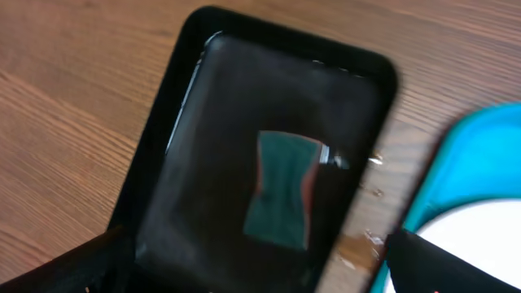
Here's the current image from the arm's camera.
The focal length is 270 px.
1. How far is the wet black tray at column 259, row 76 in front of your fingers, counting only the direction they point?
About 0.185 m along the axis.
2. left or right to line up w/ the white plate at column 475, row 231?
My answer: right.
3. Approach-axis distance from fingertips to the white plate, please.
Around 0.080 m to go.
4. alignment move for the wet black tray?
I'd say 0.003 m left and 0.022 m up.
